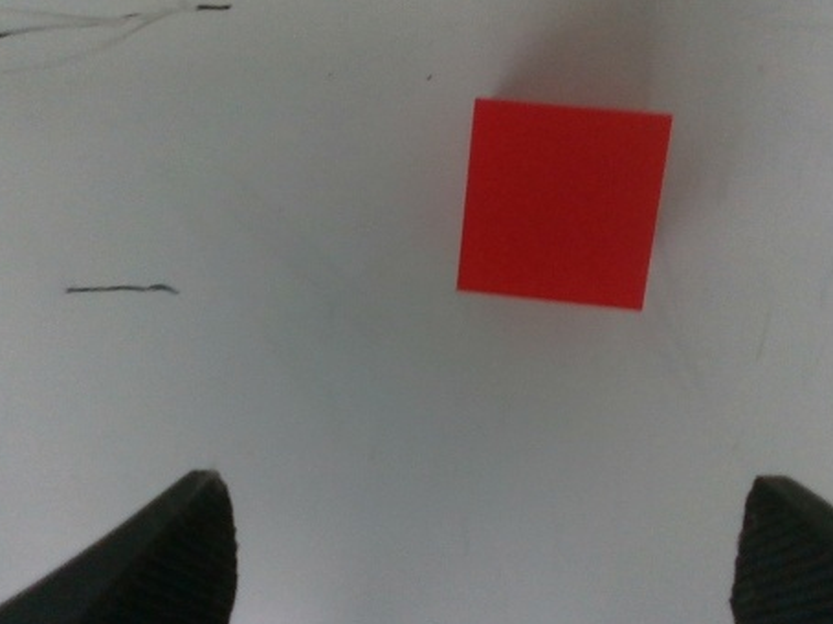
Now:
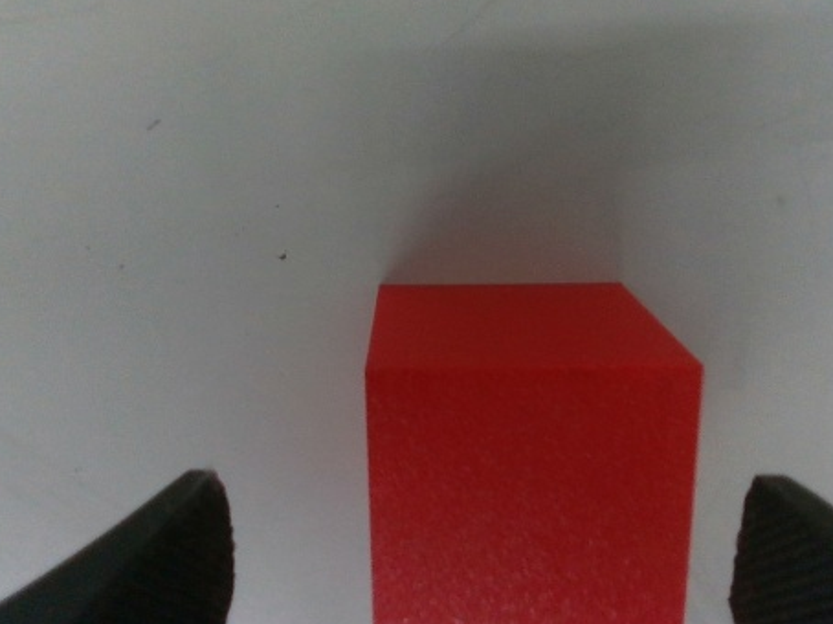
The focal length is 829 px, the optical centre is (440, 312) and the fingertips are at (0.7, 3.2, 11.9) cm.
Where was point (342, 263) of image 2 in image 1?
[466, 84]
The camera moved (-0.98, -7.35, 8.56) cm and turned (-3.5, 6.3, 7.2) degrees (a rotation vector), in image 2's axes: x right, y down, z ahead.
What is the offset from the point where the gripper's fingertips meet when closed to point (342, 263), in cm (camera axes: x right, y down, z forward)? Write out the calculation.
Match in image 1: (466, 84)
Lens distortion: small
With the camera's turn undone = (466, 84) rotated by (3.5, -6.3, -7.2) degrees = (342, 32)
Shift in y = 32 − 263 = -231 px
Pixels from centre = 32 − 312 = -280 px
Depth = (focal length × move down − pixels from centre × move ahead) / shift = (829 × (-7.35) − (-280) × 8.56) / (-231) = (-6093.15 − (-2396.8)) / (-231) = -3696.35 / (-231) = 16.0 cm
Right of the camera = (x − centre x) × depth / focal length = (342 − 440) × 16.0 / 829 = -1.9 cm
Down from the camera = (y − centre y) × depth / focal length = (263 − 312) × 16.0 / 829 = -0.9 cm
Offset = (right, down, depth) − fingertips = (-1.9, -0.9, 16.0) − (0.7, 3.2, 11.9) = (-2.6, -4.1, 4.1) cm
Between the fingers? no
